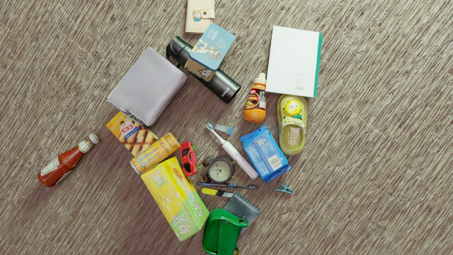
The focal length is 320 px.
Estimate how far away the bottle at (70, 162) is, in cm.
98.6
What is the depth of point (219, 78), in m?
0.94
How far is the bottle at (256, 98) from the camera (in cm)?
96.1
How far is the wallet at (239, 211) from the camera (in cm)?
97.9
